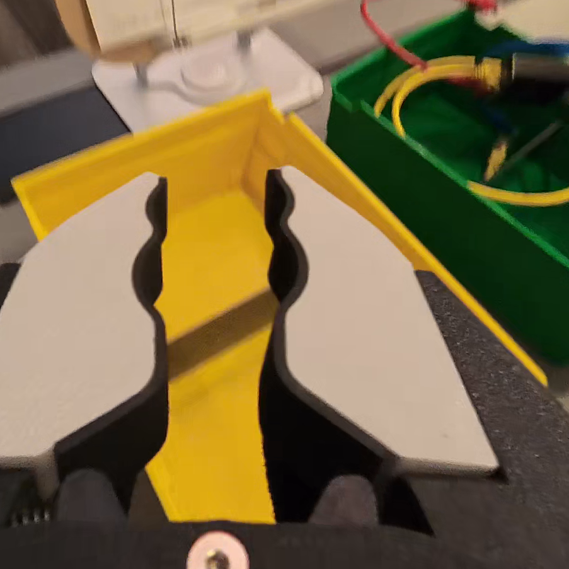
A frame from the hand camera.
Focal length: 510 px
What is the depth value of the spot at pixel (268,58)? Around 57 cm.
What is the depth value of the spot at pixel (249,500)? Around 35 cm.
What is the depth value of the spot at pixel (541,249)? Around 37 cm.
